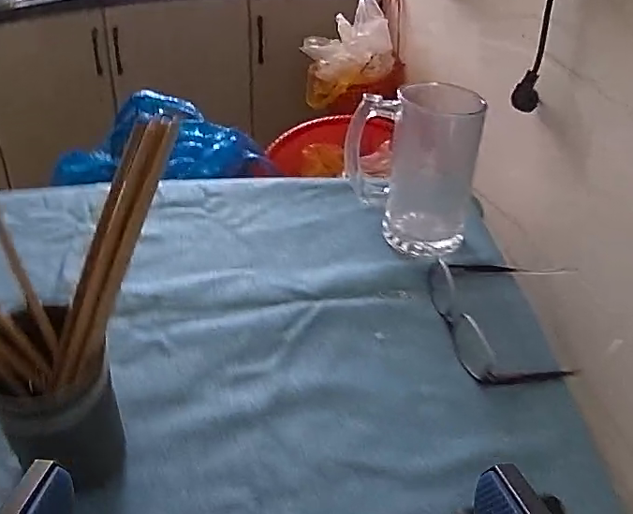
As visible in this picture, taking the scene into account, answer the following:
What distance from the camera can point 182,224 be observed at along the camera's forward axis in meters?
0.564

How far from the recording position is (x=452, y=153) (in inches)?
19.03

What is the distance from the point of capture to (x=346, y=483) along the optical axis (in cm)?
34.6

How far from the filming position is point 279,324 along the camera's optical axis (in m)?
0.456

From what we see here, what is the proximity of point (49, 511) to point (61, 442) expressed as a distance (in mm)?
217

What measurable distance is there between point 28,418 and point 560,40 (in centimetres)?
66.1

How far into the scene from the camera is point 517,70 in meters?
0.732

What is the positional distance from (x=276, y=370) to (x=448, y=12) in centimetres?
78.6

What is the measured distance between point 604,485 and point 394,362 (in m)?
0.185

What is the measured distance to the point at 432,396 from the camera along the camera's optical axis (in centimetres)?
40.7

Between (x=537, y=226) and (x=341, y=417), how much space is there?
44.8cm

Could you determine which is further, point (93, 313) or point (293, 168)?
point (293, 168)

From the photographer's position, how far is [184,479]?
1.111ft

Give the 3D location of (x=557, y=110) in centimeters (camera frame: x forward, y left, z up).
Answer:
(64.4, -29.4, 18.1)

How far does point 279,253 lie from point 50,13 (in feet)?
3.763

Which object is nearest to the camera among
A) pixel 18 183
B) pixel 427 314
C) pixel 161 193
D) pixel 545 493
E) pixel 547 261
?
pixel 545 493

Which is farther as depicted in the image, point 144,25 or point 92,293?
point 144,25

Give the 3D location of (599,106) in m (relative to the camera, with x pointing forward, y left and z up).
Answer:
(0.554, -0.306, 0.167)

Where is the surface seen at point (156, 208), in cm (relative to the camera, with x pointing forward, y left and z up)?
(58.5, 16.6, 5.2)

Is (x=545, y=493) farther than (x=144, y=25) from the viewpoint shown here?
No

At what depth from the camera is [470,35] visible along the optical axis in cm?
87.1

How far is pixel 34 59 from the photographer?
4.318 feet

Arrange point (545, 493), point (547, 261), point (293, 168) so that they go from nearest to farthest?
point (545, 493) → point (547, 261) → point (293, 168)
